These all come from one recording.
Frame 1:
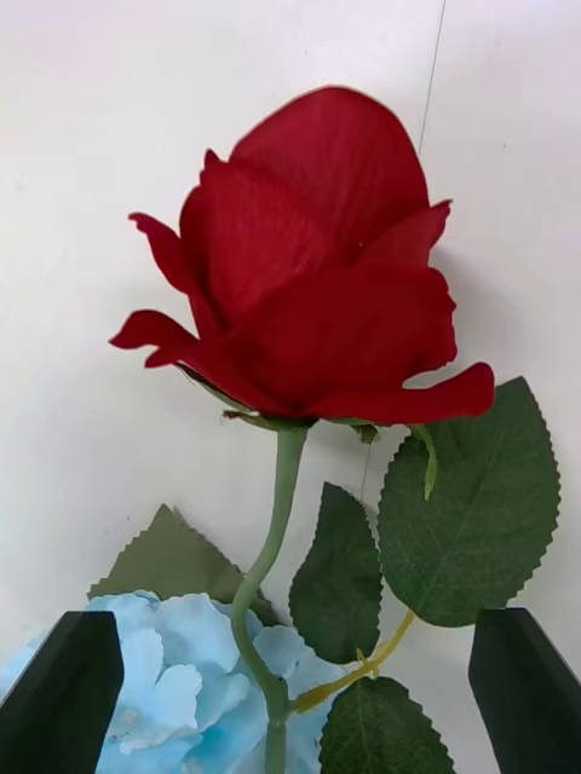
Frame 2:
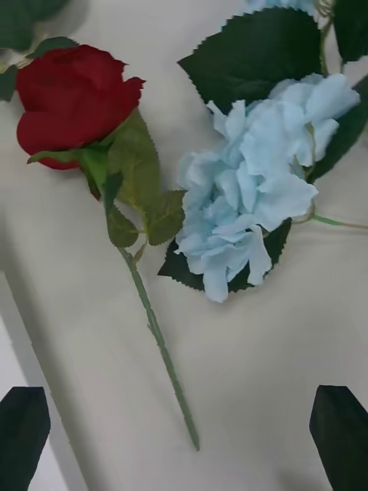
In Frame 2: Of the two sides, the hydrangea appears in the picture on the right.
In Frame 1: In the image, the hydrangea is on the left.
